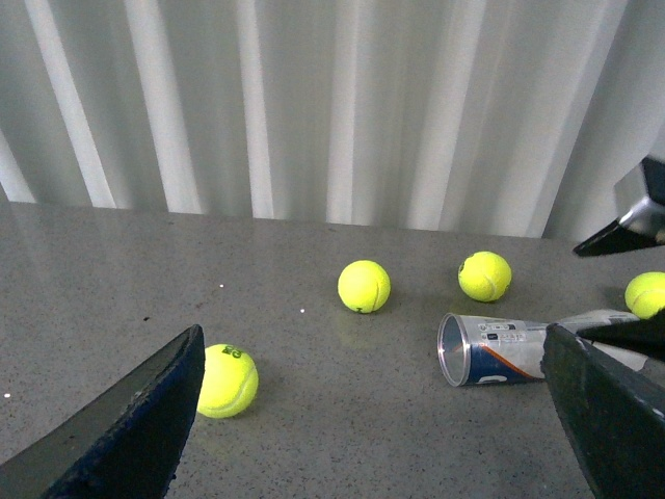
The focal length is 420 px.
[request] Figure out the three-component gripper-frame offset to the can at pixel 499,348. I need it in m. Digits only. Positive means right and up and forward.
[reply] (0.153, -0.207, 0.222)
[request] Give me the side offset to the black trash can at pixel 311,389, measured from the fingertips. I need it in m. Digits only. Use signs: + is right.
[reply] no black trash can visible
